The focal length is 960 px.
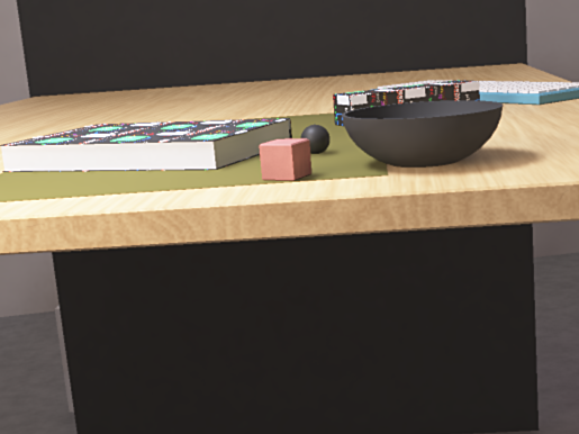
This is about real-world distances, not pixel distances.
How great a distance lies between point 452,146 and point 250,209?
17.8cm

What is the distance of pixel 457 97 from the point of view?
3.887 ft

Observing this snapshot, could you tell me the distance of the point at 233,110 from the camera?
1485mm

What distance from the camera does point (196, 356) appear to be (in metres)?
2.32

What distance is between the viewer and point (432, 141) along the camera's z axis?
0.77 metres

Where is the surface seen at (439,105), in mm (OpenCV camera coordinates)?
(138, -103, 883)

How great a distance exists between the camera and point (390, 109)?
0.89 meters

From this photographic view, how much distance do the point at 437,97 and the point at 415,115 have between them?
0.30m

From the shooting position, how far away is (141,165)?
919mm

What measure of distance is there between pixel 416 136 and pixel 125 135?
0.34 meters

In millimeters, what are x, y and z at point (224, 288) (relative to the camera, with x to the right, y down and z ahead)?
(-153, 168, 2281)

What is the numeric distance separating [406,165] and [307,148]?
84 mm

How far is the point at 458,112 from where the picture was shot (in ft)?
2.87

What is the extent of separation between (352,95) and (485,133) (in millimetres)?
362

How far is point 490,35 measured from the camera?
6.890ft

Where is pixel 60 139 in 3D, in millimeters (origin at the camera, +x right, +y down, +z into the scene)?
(-230, -77, 986)

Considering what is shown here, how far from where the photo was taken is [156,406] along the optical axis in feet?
7.74
